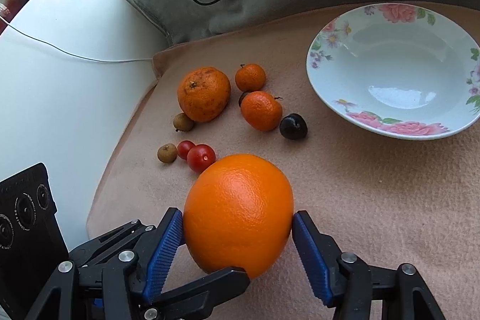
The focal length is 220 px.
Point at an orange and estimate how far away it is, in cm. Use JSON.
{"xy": [238, 208], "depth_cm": 10.0}
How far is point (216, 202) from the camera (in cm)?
10.3
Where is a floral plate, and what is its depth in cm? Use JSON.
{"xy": [401, 71], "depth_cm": 14.8}
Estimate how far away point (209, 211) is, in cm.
10.3
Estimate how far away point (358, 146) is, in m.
0.154
